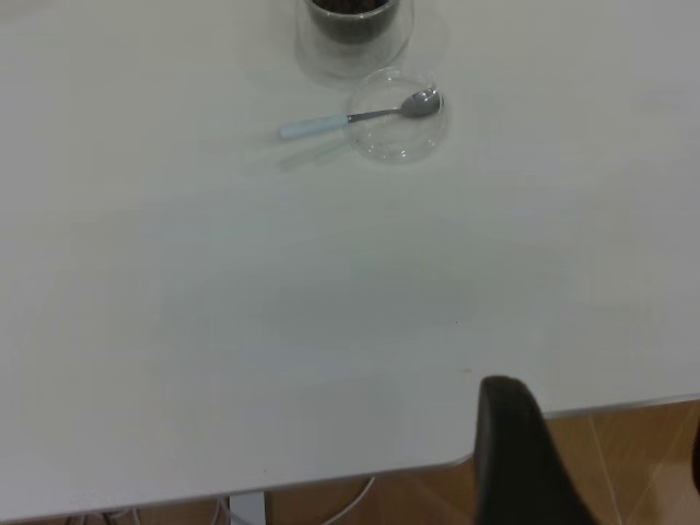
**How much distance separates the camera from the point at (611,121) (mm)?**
~559 mm.

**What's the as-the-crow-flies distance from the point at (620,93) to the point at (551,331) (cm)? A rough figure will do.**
~23 cm.

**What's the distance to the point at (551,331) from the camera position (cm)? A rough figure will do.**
~49 cm.

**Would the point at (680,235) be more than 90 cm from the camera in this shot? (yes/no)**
No.

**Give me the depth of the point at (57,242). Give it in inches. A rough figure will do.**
~21 in.

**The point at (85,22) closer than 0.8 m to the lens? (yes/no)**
Yes.

